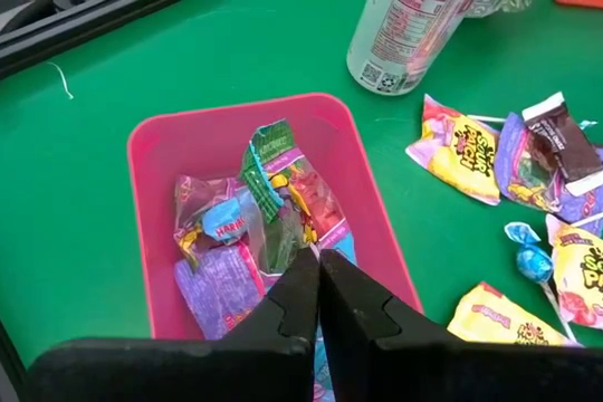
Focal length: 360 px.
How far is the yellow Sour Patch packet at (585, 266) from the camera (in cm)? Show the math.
Physical span ≈ 6.7 cm
Edge pixels: (585, 230), (585, 325)
Apparent span = 325 − 230 = 95 px
Distance = focal length × physical span / apparent span = 360 × 6.7 / 95 = 25.4 cm
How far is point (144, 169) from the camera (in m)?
0.205
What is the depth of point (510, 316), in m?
0.237
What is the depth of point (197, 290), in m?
0.214
